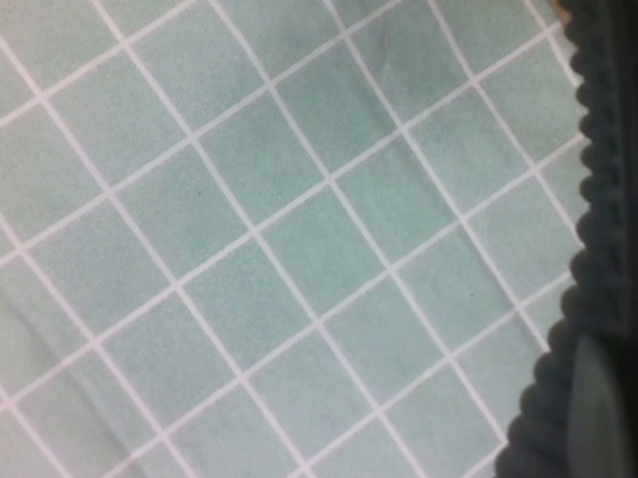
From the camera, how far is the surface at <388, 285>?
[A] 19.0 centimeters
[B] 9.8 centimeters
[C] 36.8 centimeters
C
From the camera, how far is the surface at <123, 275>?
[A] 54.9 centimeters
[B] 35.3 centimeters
B
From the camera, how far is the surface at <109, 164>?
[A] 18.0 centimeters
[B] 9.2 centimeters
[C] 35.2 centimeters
C
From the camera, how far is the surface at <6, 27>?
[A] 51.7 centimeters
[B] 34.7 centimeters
B
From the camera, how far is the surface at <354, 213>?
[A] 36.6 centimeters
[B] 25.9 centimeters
A
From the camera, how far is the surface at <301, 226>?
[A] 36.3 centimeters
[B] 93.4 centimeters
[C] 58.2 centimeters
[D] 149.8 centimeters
A
